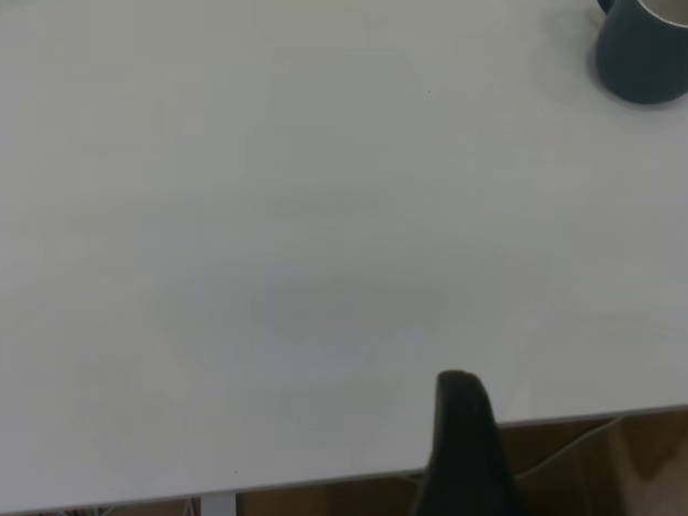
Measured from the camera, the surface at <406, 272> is 50.2 cm away.
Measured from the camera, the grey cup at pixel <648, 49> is 52.1 cm away.
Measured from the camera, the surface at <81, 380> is 46.9 cm away.
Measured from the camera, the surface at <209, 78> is 58.8 cm away.
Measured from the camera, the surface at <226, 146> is 55.6 cm away.
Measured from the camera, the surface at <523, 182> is 53.6 cm away.
